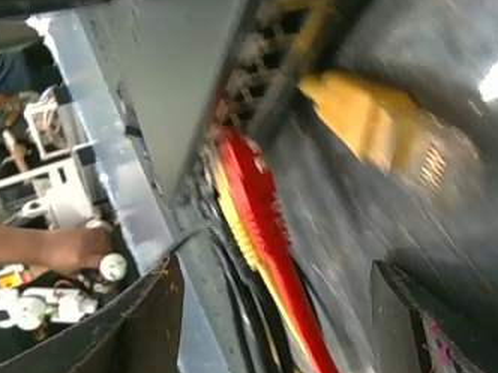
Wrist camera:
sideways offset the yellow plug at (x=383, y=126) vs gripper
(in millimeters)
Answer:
right: 20
